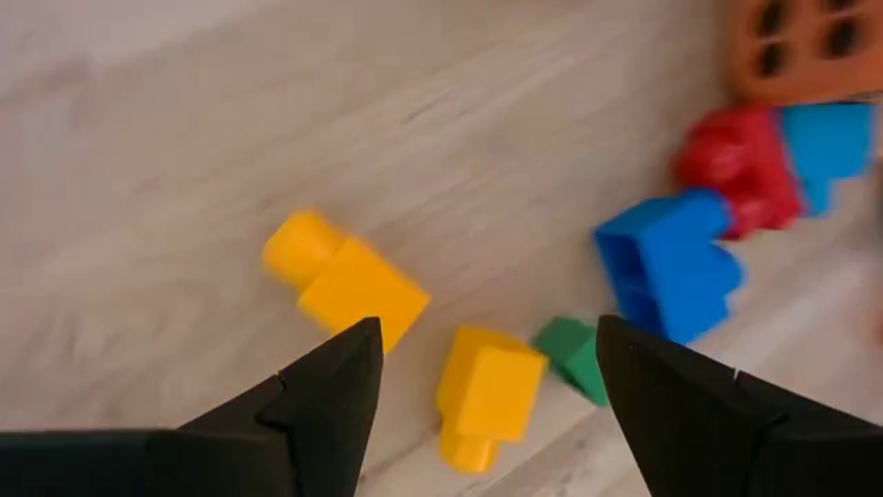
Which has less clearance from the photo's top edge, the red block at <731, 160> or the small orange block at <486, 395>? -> the red block
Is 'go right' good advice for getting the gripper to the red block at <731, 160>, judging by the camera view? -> yes
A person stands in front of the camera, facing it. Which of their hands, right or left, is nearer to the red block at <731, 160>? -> left
